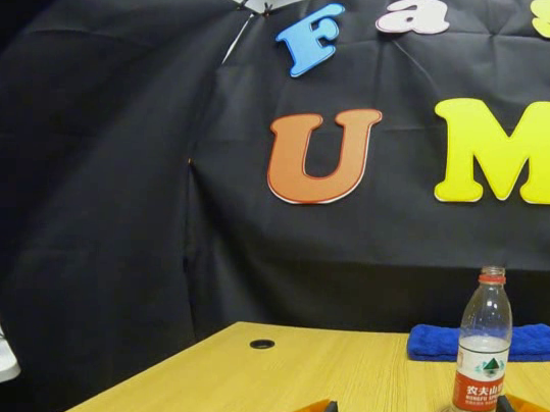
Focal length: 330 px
What depth would a depth sensor at the camera report for the spot at pixel (x=419, y=145)? A rough figure will do.
Answer:
approx. 69cm
dist the spot at pixel (x=463, y=67) to the spot at pixel (x=419, y=145)? A rough figure will do.
Answer:
approx. 28cm
Going by depth from the camera, is the spot at pixel (x=307, y=158) the nearer one relative to the spot at pixel (x=535, y=255)? True or false?
Answer:
false
